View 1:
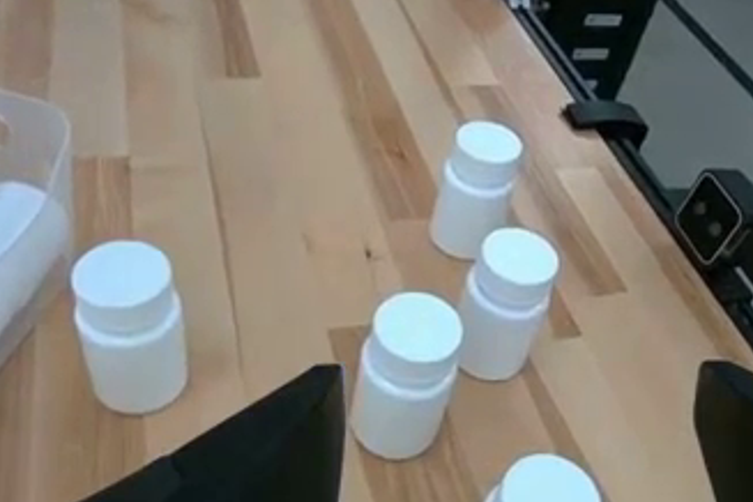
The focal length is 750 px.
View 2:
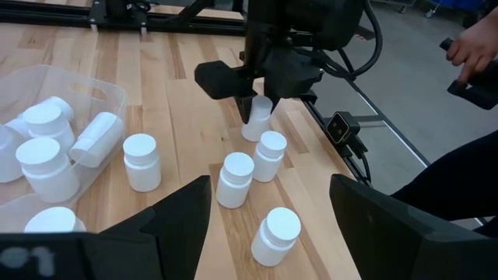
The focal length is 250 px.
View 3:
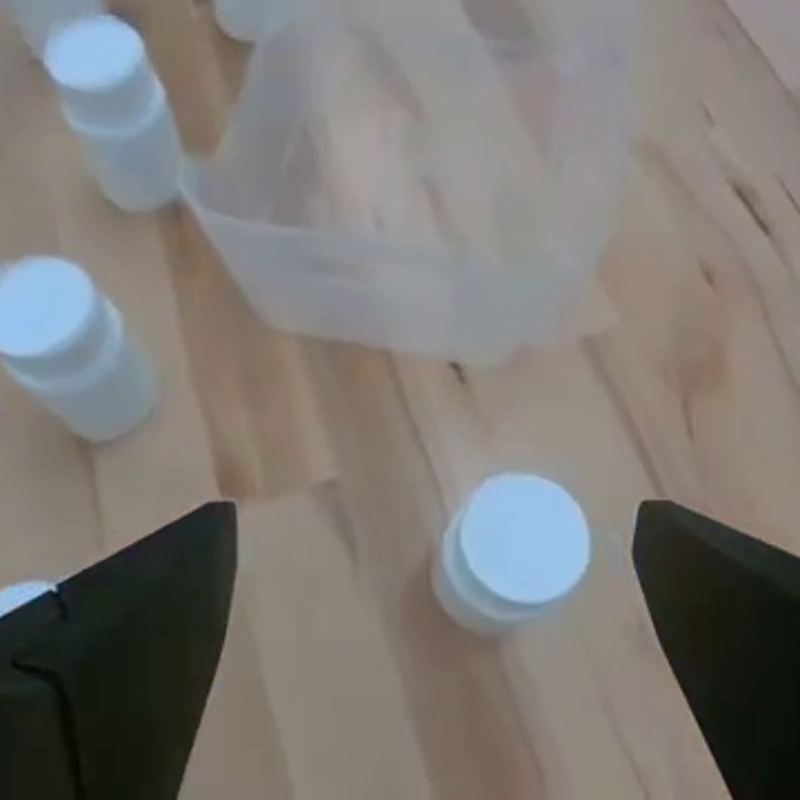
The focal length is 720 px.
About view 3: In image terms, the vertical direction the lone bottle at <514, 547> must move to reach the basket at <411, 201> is up.
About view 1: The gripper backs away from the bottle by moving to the right.
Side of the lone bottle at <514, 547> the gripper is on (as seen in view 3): left
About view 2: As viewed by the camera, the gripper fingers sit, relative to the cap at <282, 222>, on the left.
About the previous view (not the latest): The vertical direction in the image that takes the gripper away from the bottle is up.
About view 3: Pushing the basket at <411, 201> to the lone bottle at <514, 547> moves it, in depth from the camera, closer
